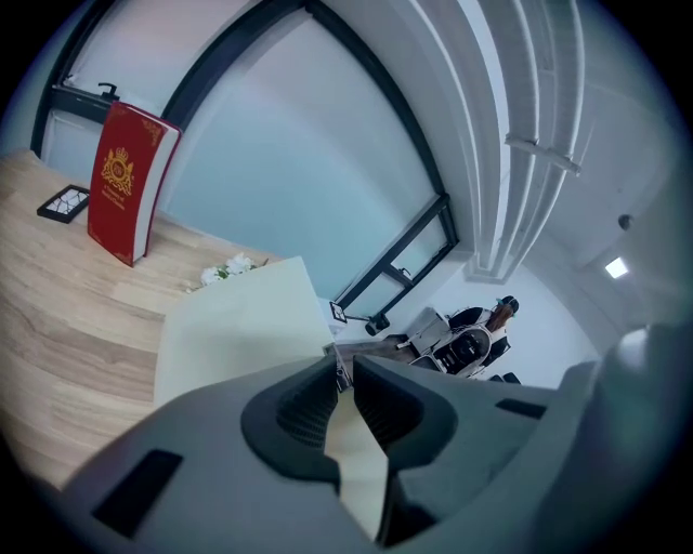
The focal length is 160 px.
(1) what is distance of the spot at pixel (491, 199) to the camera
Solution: 1092 millimeters.
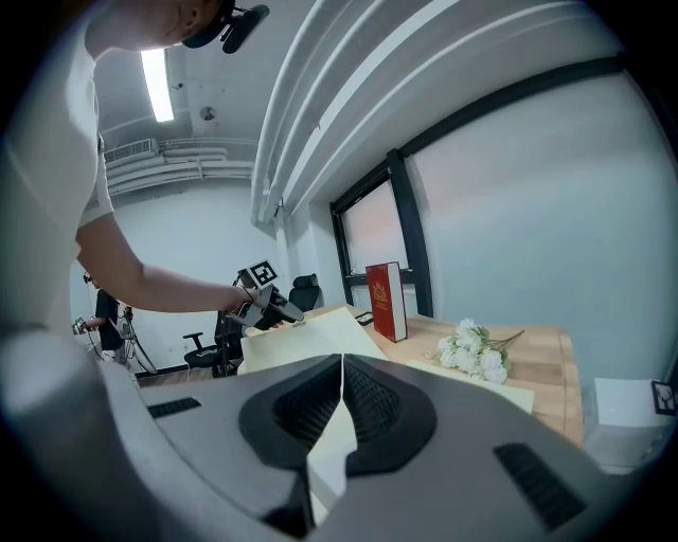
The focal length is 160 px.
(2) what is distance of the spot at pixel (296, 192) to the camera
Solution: 1703 millimeters.
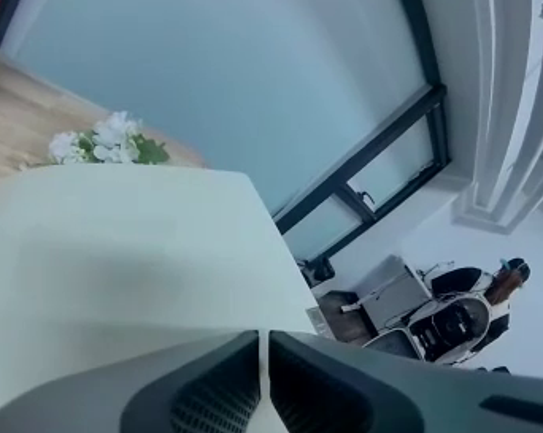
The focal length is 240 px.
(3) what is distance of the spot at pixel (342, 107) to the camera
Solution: 1132 millimeters.
